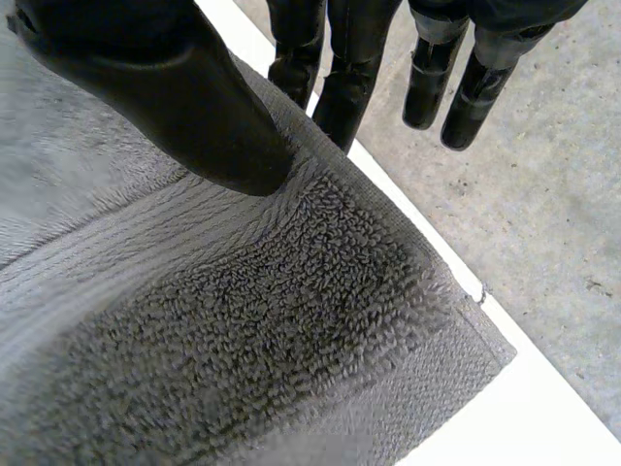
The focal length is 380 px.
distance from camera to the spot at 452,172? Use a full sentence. The range from the camera to the spot at 452,172 is 22.1 inches.
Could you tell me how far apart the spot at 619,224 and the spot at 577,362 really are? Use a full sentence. The distance separating the spot at 619,224 and the spot at 577,362 is roughly 7.2 inches.
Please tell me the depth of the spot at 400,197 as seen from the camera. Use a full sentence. From the look of it, the spot at 400,197 is 23.2 inches from the camera.
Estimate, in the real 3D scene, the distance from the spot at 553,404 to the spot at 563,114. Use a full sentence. A straight line from the spot at 553,404 to the spot at 563,114 would be 13.8 inches long.
